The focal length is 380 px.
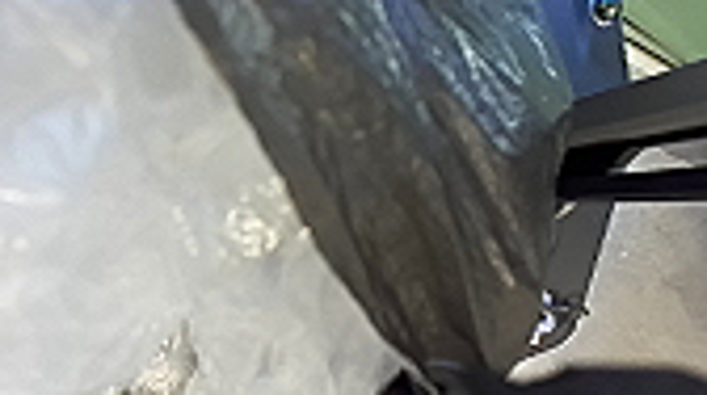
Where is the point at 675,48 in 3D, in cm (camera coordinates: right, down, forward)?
(86.7, -40.4, 102.6)

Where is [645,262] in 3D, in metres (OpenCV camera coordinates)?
(0.837, 0.186, 1.091)

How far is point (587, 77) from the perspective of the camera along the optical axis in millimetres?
540

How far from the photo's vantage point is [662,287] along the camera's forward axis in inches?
43.39

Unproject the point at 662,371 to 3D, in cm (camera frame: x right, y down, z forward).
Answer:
(6.6, 3.7, 8.2)

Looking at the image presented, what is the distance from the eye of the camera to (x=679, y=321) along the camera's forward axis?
3.660ft

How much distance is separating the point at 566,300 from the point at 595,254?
86 millimetres

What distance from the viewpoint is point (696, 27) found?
3.074 ft

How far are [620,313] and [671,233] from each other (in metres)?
0.293

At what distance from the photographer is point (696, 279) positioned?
113.4 cm

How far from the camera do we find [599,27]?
52.6cm

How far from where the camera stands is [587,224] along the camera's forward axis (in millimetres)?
533

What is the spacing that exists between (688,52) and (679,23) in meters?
0.126

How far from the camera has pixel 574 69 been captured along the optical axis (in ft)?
1.586

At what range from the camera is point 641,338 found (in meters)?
1.076

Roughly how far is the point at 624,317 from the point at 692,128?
111.8cm
